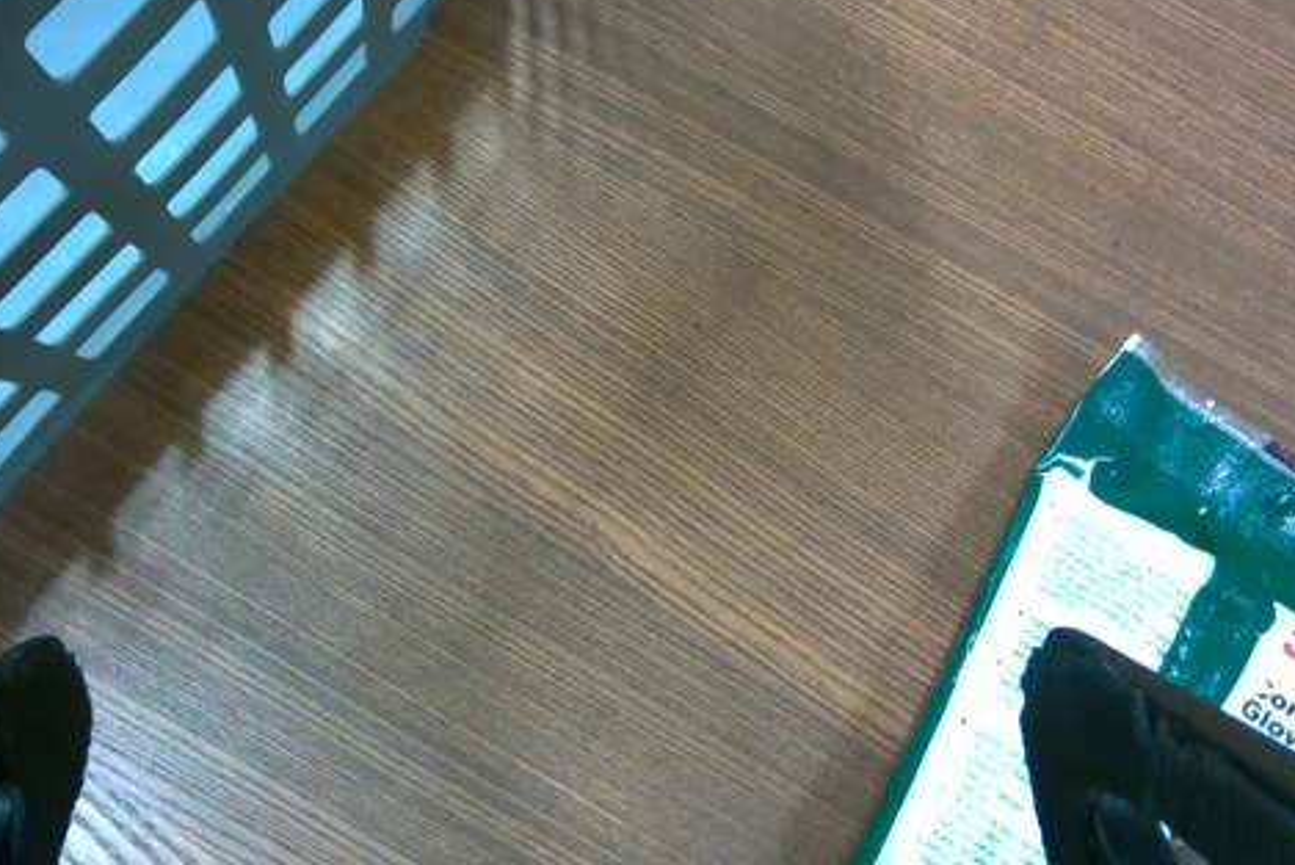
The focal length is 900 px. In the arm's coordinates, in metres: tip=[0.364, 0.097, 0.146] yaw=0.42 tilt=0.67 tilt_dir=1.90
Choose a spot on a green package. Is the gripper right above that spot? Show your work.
Green package: pixel (1246, 565)
Where the gripper would land: (514, 609)
Offset right in the image ≈ 0.211 m
Offset up in the image ≈ 0.013 m
Image right, in the arm's axes = (cos(yaw), sin(yaw)) = (cos(0.42), sin(0.42)) = (0.913, 0.408)
Image up, in the arm's axes = (-sin(yaw), cos(yaw)) = (-0.408, 0.913)
Move = offset right × image right + offset up × image up = 0.211 × (0.913, 0.408) + 0.013 × (-0.408, 0.913) = (0.187, 0.098) m
New position = tip + move = (0.364, 0.097) + (0.187, 0.098) = (0.551, 0.195) m
Length of the move = √(0.187² + 0.098²) = 0.211 m
Lined up (within 0.02 m)? 0.211 ≥ 0.02, so no
